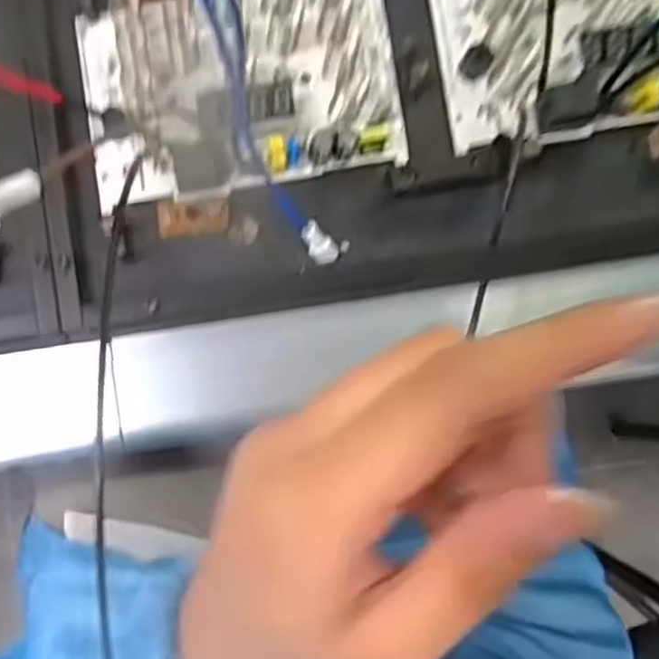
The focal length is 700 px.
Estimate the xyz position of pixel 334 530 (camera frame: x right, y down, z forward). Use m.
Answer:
(0.000, 0.041, 0.141)

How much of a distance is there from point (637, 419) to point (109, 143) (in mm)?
987

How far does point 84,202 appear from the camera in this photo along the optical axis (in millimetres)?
309

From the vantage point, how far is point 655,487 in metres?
1.141

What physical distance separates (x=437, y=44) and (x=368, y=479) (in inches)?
10.28

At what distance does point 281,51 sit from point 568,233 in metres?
0.149

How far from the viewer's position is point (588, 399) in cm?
115.0

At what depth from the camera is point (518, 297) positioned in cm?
33.0

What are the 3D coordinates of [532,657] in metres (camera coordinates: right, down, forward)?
(0.123, 0.210, 0.452)

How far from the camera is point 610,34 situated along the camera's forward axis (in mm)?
342

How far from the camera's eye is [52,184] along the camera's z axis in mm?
300

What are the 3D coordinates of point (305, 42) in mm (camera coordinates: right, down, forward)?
(-16, -123, 337)

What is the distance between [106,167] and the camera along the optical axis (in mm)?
316

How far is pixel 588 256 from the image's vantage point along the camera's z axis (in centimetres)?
34.6

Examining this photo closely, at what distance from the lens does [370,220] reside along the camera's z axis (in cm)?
33.7
